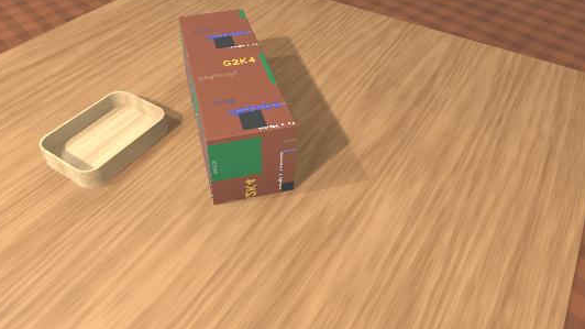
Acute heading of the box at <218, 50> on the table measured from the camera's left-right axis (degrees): 73
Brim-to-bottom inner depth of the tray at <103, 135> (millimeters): 13
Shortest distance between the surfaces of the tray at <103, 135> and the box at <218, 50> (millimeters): 21
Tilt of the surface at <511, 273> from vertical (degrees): 90
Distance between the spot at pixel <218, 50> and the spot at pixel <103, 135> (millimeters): 101
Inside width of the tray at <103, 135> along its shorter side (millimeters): 49
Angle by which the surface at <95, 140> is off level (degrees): 0
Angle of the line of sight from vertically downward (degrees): 44
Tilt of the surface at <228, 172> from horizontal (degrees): 90
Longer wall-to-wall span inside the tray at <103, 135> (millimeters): 70
